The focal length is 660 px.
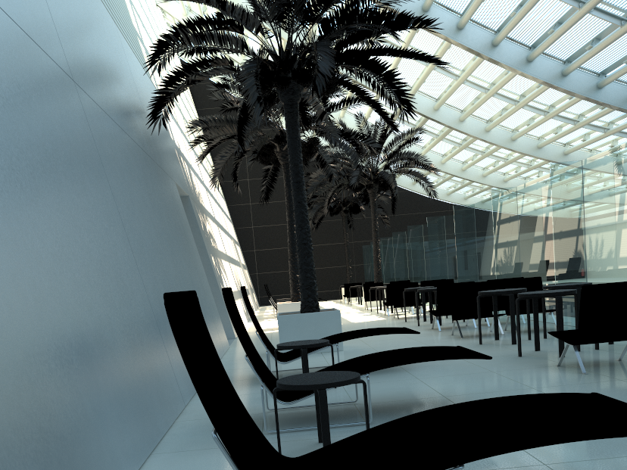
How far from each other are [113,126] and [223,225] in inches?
673

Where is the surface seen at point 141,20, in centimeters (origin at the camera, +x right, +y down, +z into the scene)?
(-439, -537, 1802)

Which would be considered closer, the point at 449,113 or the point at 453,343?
the point at 453,343

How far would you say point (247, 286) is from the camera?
28.3m

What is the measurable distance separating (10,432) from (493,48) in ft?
55.0

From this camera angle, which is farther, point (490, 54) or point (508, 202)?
point (490, 54)

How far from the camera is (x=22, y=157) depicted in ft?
13.6

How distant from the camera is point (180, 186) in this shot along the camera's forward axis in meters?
13.6

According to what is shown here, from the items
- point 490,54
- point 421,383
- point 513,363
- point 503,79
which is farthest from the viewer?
point 503,79

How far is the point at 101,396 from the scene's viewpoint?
3.96 m

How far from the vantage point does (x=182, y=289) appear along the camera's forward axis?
900cm

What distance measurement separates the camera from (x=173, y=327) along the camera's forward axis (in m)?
2.38

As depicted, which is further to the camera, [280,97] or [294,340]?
[280,97]

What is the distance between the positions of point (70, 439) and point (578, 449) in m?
2.91

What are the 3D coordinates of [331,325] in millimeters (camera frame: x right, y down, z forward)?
(281, 1411, 10330)

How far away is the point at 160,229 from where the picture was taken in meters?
8.80

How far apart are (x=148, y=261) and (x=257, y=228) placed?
2845cm

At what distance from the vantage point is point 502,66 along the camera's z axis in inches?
693

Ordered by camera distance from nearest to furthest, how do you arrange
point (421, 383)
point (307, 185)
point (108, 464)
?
point (108, 464) < point (421, 383) < point (307, 185)

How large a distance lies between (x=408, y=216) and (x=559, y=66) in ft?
61.9

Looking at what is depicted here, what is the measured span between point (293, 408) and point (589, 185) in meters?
6.81

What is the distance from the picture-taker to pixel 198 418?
5.79m

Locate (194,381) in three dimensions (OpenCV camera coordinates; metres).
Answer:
(-0.44, 0.53, 2.37)
